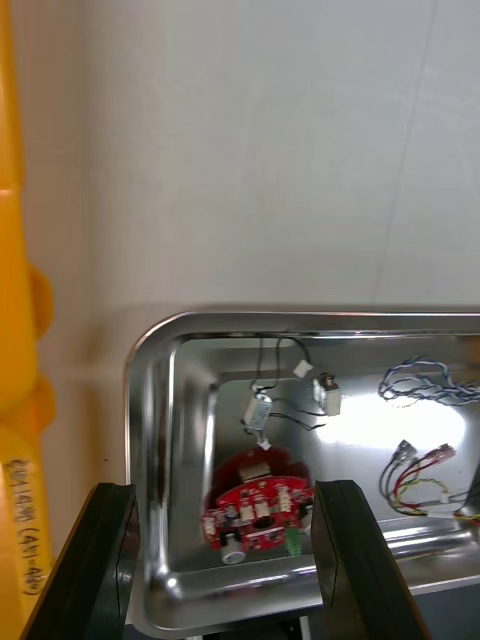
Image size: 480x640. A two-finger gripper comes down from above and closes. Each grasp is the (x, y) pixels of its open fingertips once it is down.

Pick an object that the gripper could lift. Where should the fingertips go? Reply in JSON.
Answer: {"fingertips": [[231, 408], [277, 413]]}

